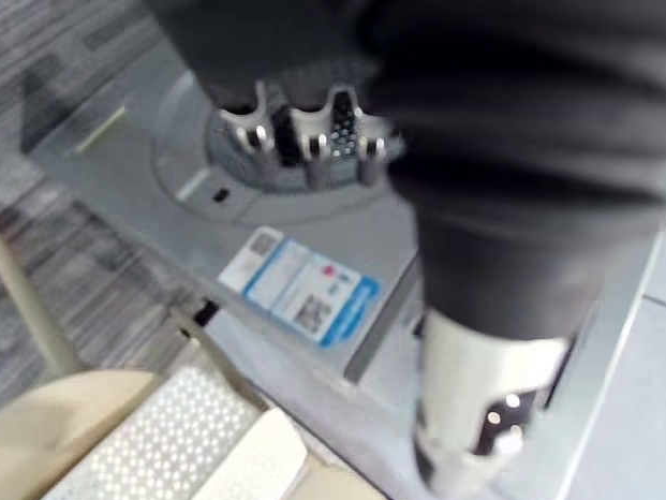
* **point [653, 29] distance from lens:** 3.9 cm
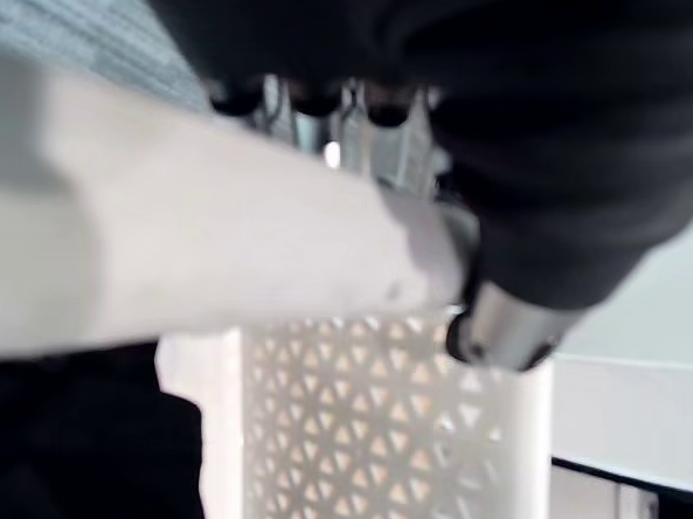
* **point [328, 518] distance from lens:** 15.1 cm
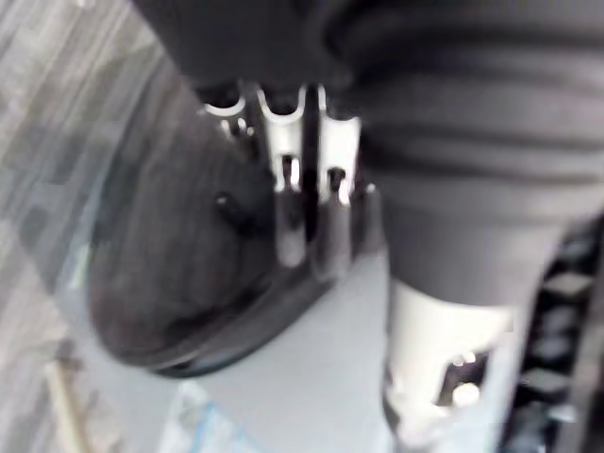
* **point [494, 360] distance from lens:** 9.8 cm
